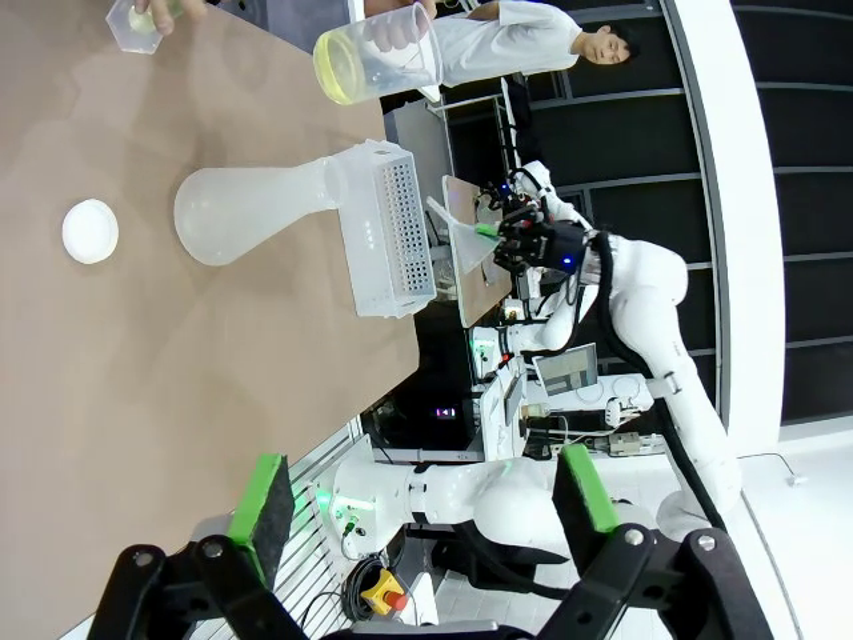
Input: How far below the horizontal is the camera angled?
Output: 20 degrees
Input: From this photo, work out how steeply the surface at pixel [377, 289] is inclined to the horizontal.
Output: 65 degrees
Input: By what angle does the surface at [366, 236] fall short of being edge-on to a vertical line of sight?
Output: 84 degrees
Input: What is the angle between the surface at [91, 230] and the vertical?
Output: 87 degrees
